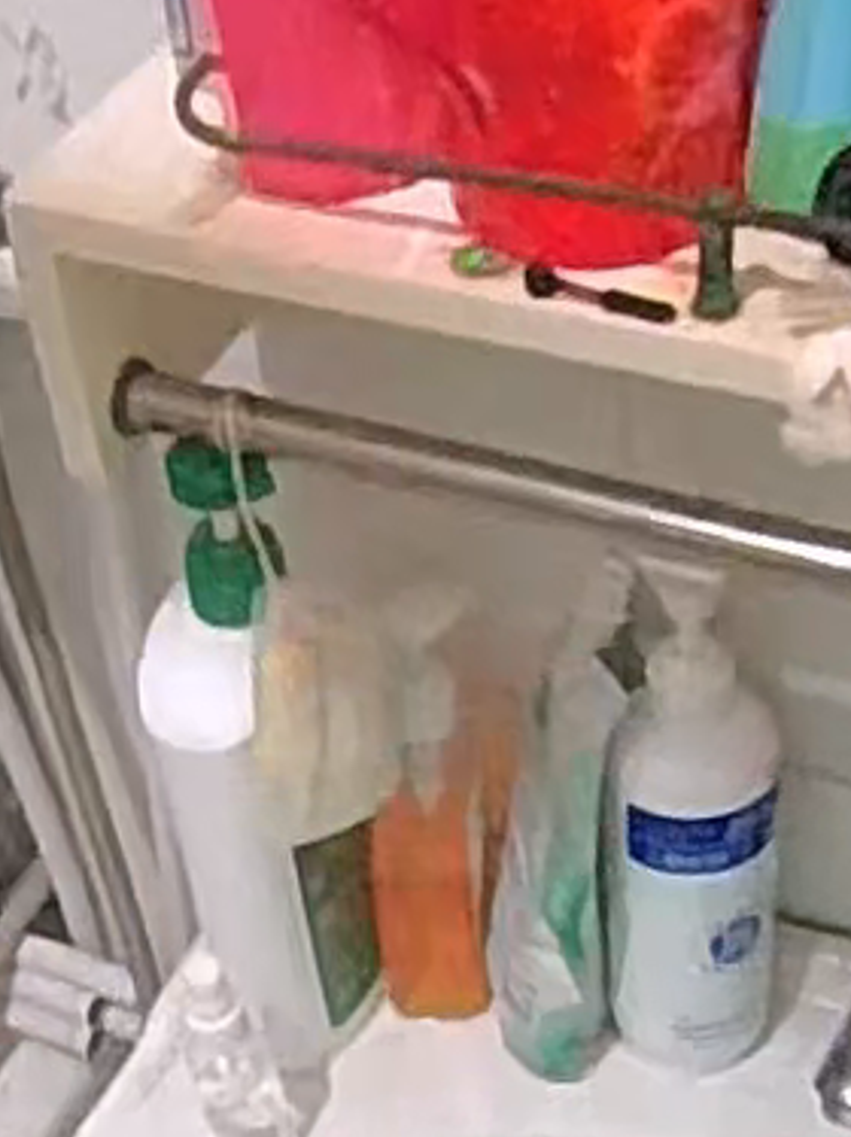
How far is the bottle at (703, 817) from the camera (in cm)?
69.8
